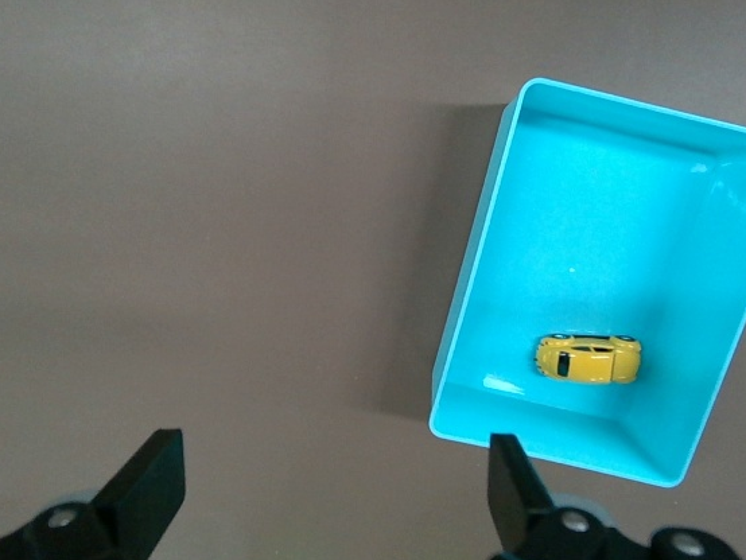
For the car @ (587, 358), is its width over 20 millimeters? yep
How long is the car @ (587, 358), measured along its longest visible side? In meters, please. 0.102 meters
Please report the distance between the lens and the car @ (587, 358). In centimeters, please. 51.4 centimeters
